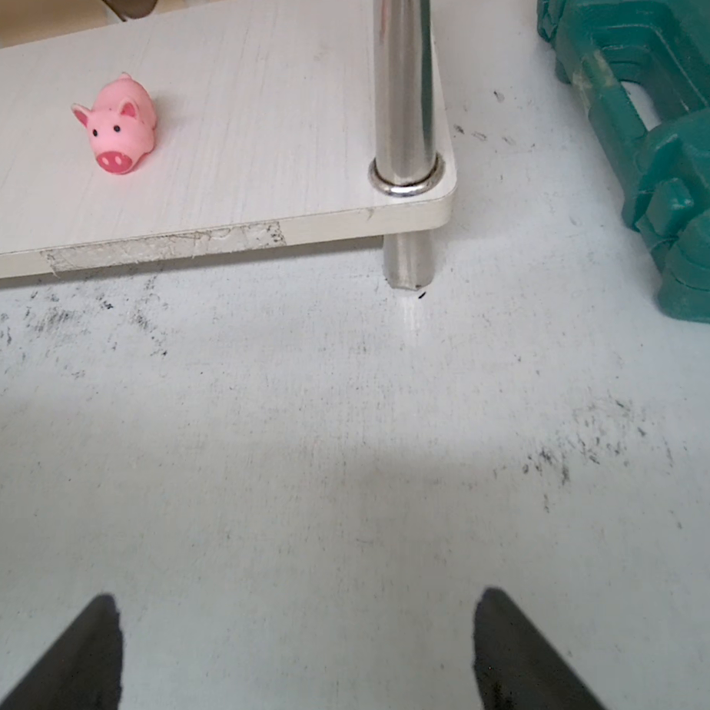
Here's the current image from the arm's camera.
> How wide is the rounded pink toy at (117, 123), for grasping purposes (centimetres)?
That'd be about 3.8 cm.
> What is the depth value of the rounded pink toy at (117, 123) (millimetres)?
Roughly 254 mm from the viewpoint.
